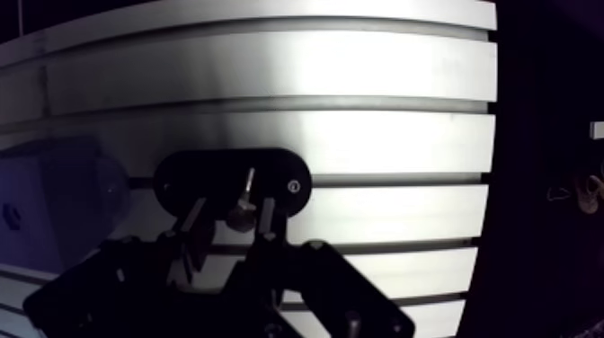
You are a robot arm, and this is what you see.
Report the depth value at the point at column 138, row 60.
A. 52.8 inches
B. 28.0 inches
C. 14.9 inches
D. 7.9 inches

D

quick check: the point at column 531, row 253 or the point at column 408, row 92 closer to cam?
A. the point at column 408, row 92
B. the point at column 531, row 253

A

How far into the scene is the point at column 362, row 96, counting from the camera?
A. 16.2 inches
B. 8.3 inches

B

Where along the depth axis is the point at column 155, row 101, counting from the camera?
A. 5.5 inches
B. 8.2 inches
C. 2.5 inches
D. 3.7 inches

B

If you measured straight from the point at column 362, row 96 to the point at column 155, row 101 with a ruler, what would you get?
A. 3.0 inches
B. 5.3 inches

B

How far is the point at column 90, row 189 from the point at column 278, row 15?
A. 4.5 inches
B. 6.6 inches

B

